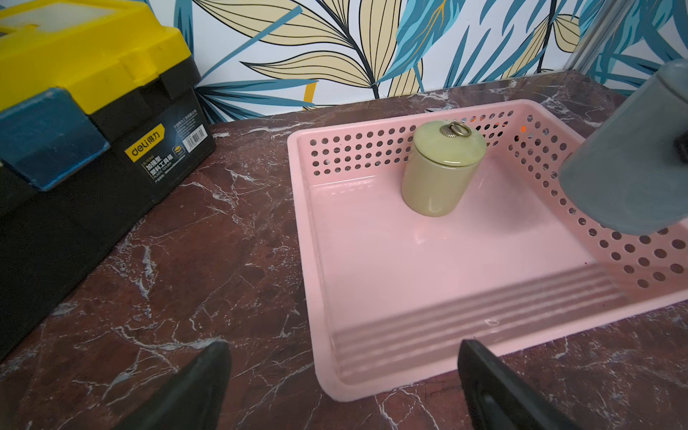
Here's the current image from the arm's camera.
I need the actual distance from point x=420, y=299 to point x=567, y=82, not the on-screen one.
630 millimetres.
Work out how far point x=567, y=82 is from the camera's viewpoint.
543 millimetres.
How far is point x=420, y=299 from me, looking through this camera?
254 millimetres.
